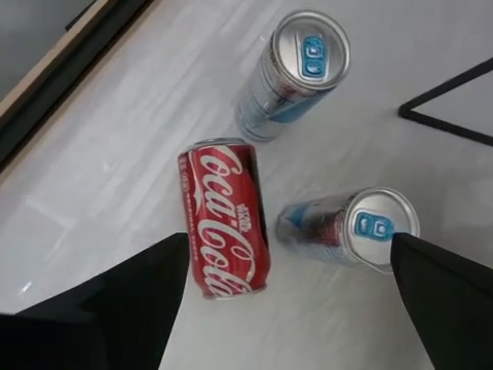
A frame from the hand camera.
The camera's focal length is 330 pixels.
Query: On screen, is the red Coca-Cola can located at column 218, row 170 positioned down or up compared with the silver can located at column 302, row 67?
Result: down
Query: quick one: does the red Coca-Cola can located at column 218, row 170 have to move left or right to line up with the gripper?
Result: right
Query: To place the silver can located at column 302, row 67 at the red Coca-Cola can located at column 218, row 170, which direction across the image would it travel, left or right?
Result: left
